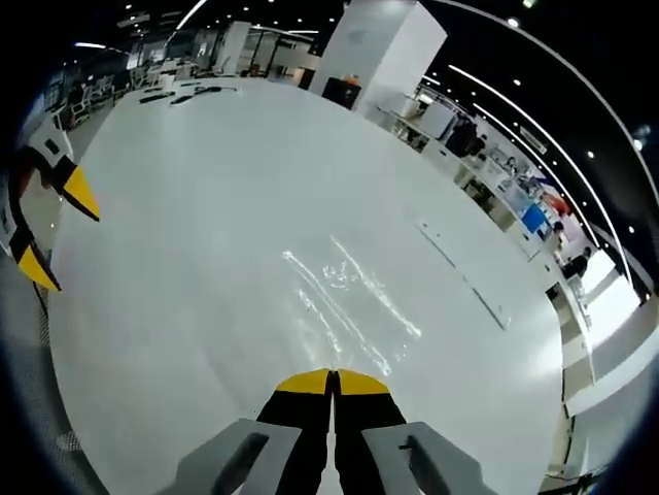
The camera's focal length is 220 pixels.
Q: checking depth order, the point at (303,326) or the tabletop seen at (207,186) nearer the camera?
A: the point at (303,326)
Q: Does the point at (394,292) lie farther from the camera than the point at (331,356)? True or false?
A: true
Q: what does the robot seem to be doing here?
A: it's holding its closed gripper over a white table with a clear, shiny plastic-looking item on it, maybe about to pick that up.
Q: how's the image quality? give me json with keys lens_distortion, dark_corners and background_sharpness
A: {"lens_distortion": "strong fisheye", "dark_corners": true, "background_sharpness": "soft"}
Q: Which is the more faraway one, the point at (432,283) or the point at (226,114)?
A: the point at (226,114)
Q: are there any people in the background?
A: yes, over on the right
